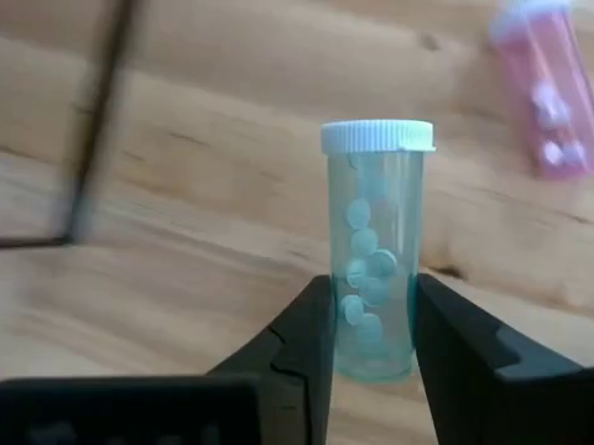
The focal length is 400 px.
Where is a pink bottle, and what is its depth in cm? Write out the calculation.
Pixel: (551, 90)
Edge pixels: (509, 96), (584, 76)
Size in the image = √((584 - 509)² + (96 - 76)²) = 78 px
True size ≈ 2.8 cm
Distance = focal length × true size / size in the image = 400 × 2.8 / 78 = 14.4 cm
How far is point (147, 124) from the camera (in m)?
0.165
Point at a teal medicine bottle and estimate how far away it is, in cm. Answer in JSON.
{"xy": [371, 267], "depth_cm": 9.5}
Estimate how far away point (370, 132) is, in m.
0.089
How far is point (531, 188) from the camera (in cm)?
15.6
